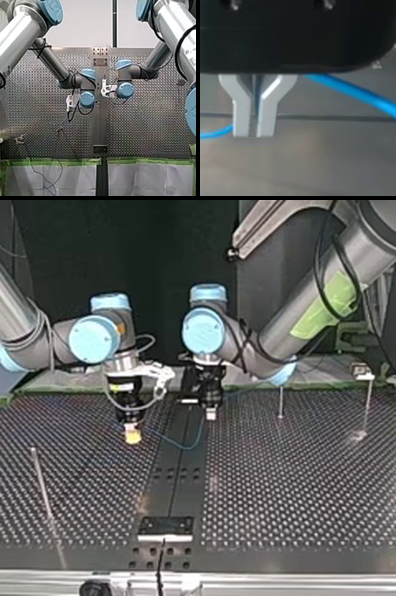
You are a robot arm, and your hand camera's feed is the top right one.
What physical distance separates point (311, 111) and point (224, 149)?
0.222ft

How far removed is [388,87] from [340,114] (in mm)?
50

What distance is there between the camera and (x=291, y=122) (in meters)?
0.274

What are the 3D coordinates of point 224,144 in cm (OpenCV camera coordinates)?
(-4.3, 2.8, 24.9)

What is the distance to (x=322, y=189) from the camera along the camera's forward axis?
0.244m

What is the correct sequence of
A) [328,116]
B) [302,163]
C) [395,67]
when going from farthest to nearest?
[395,67], [328,116], [302,163]

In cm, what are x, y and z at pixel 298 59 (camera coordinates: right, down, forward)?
(0.0, -0.8, 9.4)

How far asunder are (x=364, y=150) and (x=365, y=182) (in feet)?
0.079

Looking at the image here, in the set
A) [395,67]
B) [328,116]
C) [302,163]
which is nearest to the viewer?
[302,163]

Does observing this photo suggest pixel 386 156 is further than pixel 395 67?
No

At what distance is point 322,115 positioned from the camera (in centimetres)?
28.5

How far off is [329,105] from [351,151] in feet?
0.127

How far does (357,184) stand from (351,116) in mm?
53

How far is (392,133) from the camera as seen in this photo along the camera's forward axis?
0.288 m

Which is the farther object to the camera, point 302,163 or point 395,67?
point 395,67

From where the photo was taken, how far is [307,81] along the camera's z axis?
0.305 meters

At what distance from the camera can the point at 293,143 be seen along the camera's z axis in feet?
0.860

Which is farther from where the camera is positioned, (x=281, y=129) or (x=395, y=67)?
(x=395, y=67)

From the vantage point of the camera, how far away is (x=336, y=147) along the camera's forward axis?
0.880 feet

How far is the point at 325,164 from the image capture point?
0.843 ft

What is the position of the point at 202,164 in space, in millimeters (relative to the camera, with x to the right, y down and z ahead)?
(-54, 38, 235)

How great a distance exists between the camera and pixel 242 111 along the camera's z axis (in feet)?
0.534
